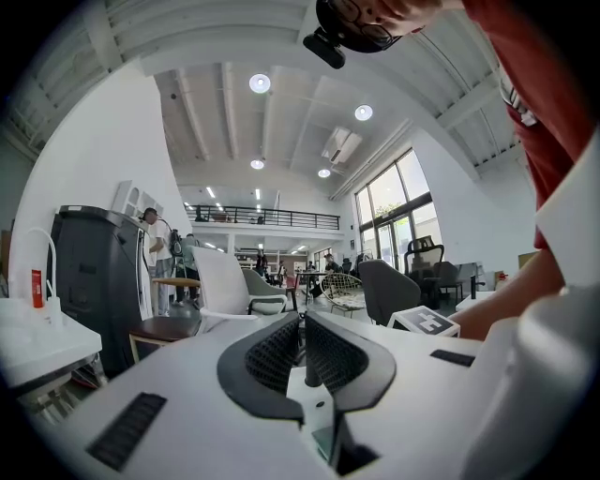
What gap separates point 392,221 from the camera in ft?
14.093

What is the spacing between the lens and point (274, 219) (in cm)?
601.1

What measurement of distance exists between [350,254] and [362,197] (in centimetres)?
253.8

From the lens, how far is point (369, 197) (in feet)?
17.146

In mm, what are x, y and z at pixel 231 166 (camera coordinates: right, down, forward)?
(-2966, -3318, 5389)

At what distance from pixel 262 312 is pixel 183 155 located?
7393mm

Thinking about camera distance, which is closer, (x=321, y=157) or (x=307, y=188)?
(x=321, y=157)

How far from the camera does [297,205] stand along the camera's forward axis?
6.219m

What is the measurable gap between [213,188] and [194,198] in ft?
3.480

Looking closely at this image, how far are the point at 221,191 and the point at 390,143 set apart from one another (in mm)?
6646

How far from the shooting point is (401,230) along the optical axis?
13.068 ft

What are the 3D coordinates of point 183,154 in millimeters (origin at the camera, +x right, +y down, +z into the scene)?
(-5058, -3862, 4556)

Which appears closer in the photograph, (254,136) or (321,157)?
(254,136)

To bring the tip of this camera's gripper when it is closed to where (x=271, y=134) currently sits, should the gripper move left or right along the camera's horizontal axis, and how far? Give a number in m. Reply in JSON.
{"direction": "left", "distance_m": 1.067}

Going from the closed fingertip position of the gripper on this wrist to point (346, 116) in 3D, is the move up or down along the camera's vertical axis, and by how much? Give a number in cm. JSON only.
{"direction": "up", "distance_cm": 426.5}

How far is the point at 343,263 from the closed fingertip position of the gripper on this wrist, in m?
4.147

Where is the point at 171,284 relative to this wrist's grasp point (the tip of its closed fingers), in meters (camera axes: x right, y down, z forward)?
(-0.893, 0.236, 0.651)

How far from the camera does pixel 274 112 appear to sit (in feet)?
12.211

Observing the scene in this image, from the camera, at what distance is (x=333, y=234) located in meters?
6.407

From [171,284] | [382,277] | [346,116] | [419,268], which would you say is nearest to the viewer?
[382,277]

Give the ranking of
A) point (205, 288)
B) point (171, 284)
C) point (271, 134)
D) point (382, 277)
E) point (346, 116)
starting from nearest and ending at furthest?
point (205, 288)
point (382, 277)
point (171, 284)
point (346, 116)
point (271, 134)

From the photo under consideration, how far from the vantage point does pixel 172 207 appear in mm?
2492

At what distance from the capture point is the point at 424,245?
130.8 cm

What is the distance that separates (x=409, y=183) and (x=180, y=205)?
21.075 feet

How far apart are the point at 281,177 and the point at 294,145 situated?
1477 mm

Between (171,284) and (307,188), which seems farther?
(307,188)

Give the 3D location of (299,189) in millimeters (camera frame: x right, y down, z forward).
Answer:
(2, -2396, 6197)
